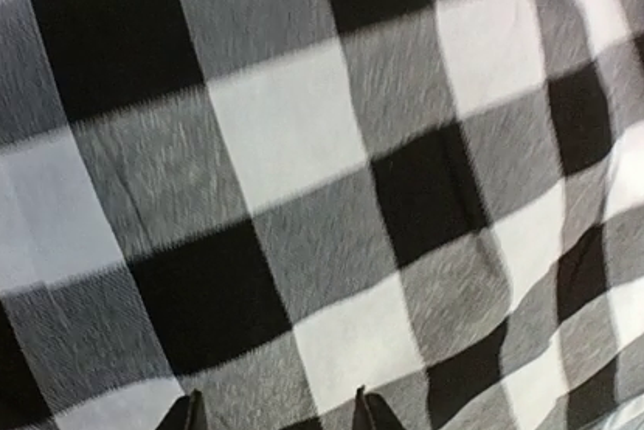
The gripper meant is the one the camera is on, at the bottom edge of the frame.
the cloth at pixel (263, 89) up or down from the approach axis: Up.
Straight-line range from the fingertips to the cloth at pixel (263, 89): 88 mm.
